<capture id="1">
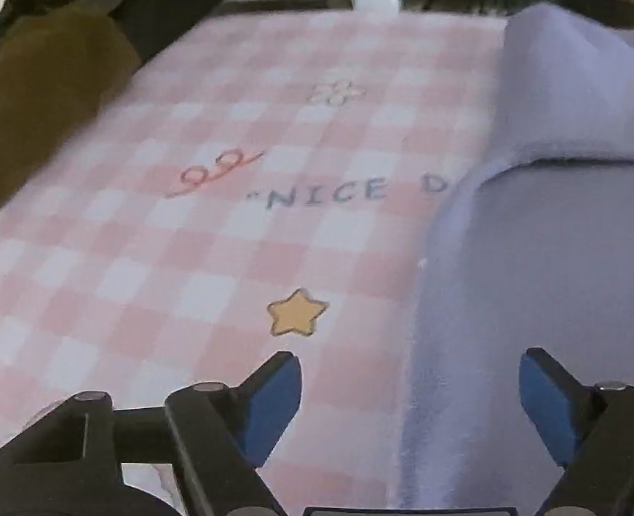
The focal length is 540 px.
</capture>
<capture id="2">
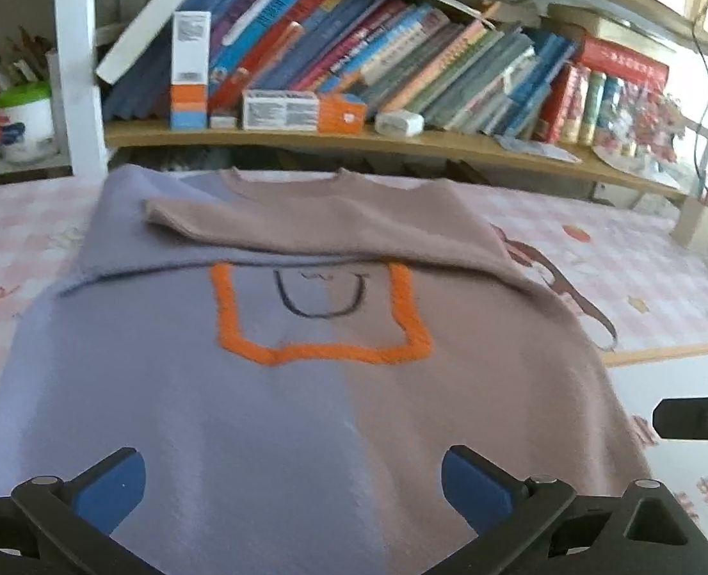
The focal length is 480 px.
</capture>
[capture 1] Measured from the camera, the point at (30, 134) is 356mm away.
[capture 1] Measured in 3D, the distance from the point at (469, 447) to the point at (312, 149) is 204mm.
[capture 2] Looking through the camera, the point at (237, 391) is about 245mm away.
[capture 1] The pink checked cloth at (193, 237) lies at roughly 280mm from the camera.
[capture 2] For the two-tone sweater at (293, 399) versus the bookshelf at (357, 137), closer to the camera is the two-tone sweater.
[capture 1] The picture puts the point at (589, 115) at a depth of 270mm.
